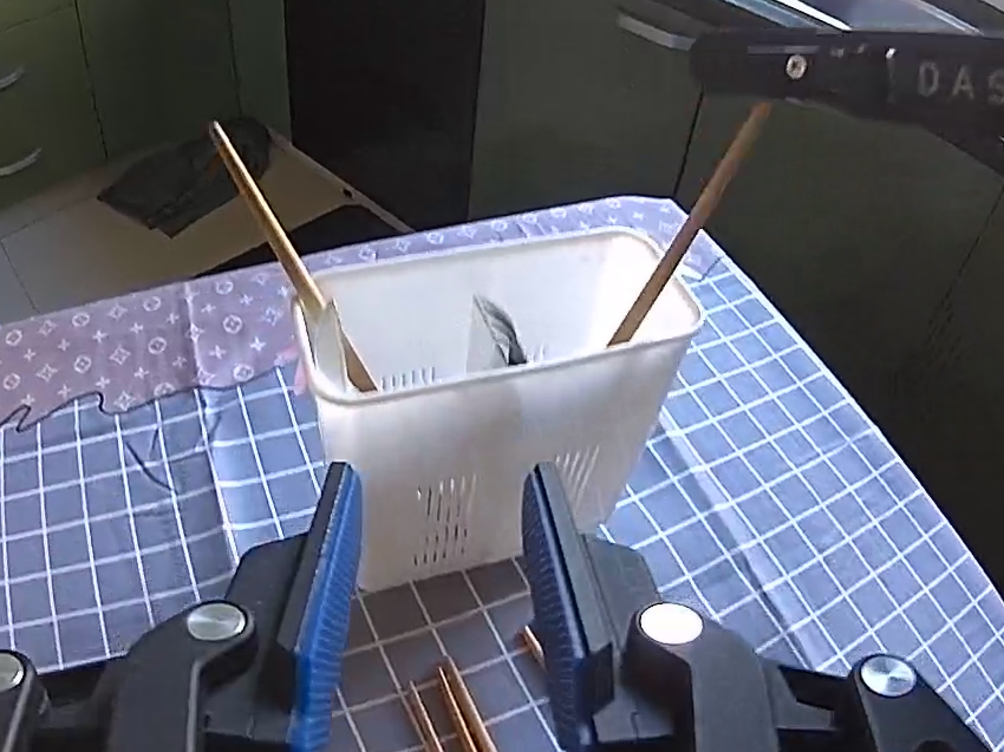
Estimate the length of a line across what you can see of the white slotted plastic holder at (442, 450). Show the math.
True size ~ 13.2 cm
Edges: (321, 437), (687, 350)
Size in the image = sqrt((687 - 321)**2 + (437 - 350)**2) = 376 px
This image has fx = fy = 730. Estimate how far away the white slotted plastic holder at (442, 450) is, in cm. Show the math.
Distance from the camera = focal length * true size / size in the image = 730 * 13.2 / 376 = 25.6 cm
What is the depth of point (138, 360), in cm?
42.9
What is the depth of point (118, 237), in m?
1.619
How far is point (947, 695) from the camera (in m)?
0.276
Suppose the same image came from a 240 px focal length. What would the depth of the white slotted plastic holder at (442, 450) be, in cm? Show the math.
Distance from the camera = focal length * true size / size in the image = 240 * 13.2 / 376 = 8.4 cm
